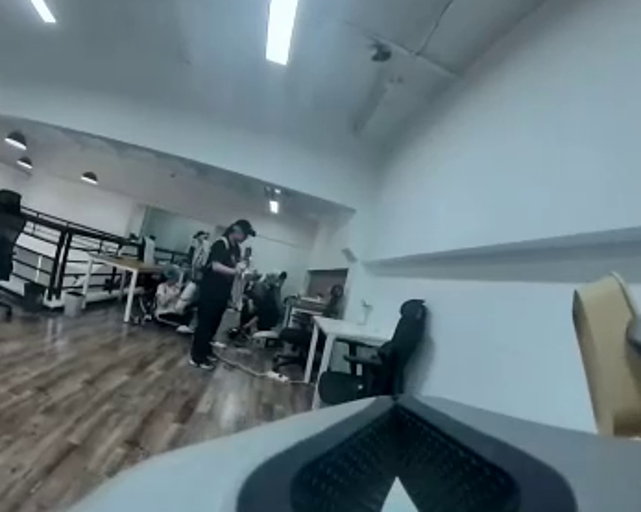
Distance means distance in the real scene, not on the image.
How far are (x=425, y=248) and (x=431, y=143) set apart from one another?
1.026m

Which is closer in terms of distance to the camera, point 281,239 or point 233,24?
point 233,24

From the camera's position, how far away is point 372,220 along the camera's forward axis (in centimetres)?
333.0

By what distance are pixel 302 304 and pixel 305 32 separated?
335.6cm

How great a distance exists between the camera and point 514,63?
1273mm

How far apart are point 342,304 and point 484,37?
10.314 ft

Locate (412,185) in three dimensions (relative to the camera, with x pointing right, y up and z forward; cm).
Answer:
(81.5, 64.6, 237.9)

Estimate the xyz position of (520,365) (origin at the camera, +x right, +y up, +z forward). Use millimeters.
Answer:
(894, -509, 1011)

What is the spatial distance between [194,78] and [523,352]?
14.595ft

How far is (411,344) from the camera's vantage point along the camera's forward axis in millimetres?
1783

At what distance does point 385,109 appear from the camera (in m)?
2.819

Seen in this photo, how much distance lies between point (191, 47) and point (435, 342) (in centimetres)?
411.8

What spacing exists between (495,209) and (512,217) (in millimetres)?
142

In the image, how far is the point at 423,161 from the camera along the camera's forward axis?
226.9cm

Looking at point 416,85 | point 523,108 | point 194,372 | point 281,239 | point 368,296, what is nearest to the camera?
point 523,108

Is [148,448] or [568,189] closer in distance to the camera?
[568,189]

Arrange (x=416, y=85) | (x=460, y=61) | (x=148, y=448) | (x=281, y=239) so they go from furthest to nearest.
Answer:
(x=281, y=239)
(x=416, y=85)
(x=460, y=61)
(x=148, y=448)

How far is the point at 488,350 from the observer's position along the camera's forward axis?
123.7 centimetres

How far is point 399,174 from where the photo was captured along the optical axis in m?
2.781

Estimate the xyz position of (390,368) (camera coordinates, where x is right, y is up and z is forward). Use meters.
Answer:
(0.461, -0.780, 1.782)

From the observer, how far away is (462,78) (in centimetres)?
190.3

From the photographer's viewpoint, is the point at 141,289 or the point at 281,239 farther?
the point at 281,239

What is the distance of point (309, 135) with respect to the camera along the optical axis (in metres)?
3.507
